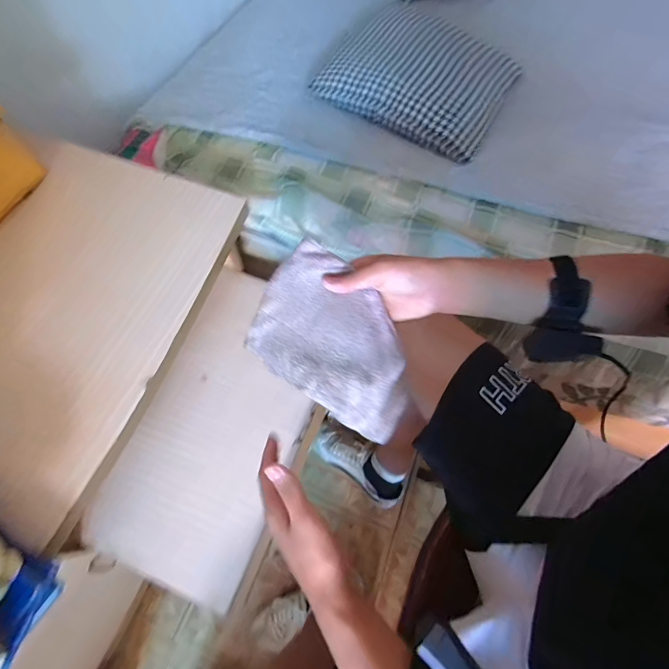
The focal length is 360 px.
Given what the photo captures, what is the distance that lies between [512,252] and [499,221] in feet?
0.23

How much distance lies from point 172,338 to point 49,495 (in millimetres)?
233

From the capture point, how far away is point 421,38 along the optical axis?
81.1 centimetres

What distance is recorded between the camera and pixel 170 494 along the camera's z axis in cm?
57.8

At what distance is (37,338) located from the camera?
1.605ft

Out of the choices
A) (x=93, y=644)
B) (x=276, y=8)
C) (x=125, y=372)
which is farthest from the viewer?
(x=276, y=8)

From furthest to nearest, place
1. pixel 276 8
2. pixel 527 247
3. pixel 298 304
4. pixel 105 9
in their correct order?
pixel 105 9, pixel 276 8, pixel 527 247, pixel 298 304

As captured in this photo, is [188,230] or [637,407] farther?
[637,407]

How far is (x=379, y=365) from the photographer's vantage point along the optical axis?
37.9cm

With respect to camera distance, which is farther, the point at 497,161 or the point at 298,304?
the point at 497,161

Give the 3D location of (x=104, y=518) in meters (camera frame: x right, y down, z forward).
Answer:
(-0.343, 0.274, 0.542)

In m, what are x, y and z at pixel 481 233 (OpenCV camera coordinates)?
(0.288, -0.199, 0.715)

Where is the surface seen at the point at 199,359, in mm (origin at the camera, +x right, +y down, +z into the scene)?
(-254, 48, 684)

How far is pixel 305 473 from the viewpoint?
3.392 ft

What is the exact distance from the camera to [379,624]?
0.32 meters

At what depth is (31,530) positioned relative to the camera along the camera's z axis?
1.268 feet

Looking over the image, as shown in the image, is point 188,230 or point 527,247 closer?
point 188,230

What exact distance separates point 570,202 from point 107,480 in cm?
97.5

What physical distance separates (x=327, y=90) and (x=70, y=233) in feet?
2.06

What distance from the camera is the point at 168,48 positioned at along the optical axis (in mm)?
1762

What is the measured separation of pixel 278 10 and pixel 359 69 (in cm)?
58.6

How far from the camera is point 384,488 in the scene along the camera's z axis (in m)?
0.89

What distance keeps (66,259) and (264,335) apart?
1.177 feet
